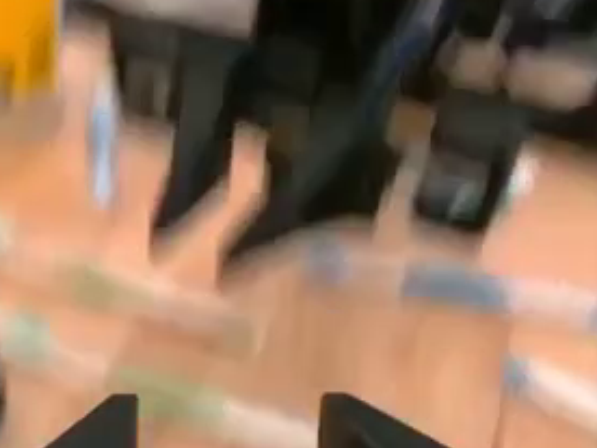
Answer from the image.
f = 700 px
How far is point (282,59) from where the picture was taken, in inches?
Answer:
I'd say 11.9 in.
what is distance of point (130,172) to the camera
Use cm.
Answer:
Looks like 48.6 cm.
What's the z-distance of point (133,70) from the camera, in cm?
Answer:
About 32.3 cm.
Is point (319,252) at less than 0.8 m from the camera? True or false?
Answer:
true
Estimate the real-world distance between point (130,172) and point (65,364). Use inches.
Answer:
7.4 in or so.
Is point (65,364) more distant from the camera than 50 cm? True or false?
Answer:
false
